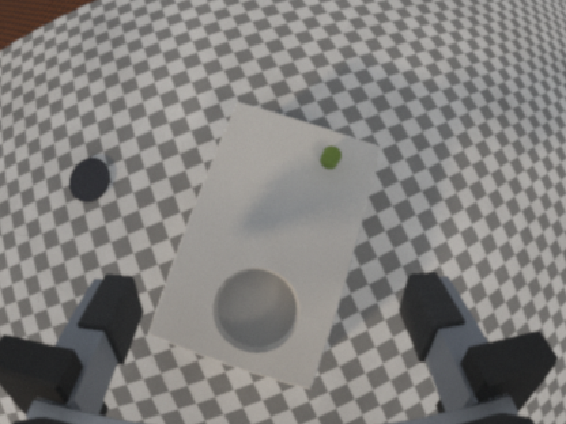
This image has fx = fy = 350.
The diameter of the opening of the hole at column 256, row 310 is 31 mm.
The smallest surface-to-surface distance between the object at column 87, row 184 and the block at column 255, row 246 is 55 mm.
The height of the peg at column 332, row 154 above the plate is 6 mm.
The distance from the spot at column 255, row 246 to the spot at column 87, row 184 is 99 mm.
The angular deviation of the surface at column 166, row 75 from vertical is 90 degrees.
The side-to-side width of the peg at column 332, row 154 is 7 mm.
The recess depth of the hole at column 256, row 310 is 14 mm.
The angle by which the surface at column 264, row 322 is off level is 0 degrees.
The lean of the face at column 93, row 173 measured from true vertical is 90 degrees.
